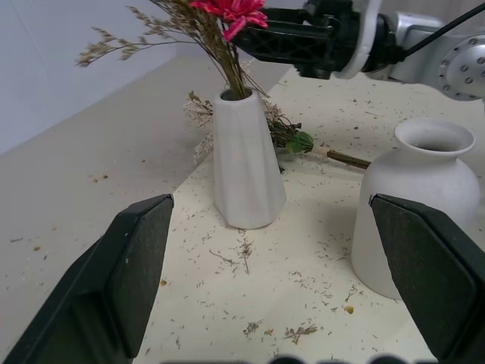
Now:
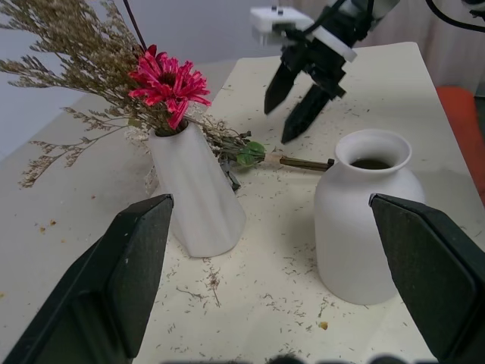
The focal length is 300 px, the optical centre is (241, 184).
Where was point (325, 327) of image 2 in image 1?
[350, 312]
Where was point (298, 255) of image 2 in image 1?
[332, 242]
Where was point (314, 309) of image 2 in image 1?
[342, 294]
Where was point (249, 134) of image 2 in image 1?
[299, 126]
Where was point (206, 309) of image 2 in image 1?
[235, 273]
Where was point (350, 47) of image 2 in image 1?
moved
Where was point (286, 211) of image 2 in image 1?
[327, 201]
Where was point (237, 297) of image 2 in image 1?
[267, 269]
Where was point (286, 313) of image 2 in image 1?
[313, 292]
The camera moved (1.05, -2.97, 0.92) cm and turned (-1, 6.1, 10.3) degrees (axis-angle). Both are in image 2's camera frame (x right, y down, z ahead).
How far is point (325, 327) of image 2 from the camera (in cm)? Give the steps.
In image 1: (350, 312)
Lens distortion: small
With the camera's turn undone = (350, 312) rotated by (1, -6.1, -10.3) degrees = (334, 284)
Parallax in y = 284 - 327 = -43 px
Pixels from centre = 284 - 184 = 100 px
Depth = (focal length * move down - pixels from centre * move ahead) / parallax = (300 * (-2.97) - 100 * 0.92) / (-43) = (-891 - 92) / (-43) = -983 / (-43) = 22.9 cm
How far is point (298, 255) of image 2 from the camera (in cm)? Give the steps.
In image 1: (332, 242)
Lens distortion: small
With the camera's turn undone = (332, 242) rotated by (1, -6.1, -10.3) degrees = (306, 221)
Parallax in y = 221 - 255 = -34 px
Pixels from centre = 221 - 184 = 37 px
Depth = (focal length * move down - pixels from centre * move ahead) / parallax = (300 * (-2.97) - 37 * 0.92) / (-34) = (-891 - 34.04) / (-34) = -925.04 / (-34) = 27.2 cm
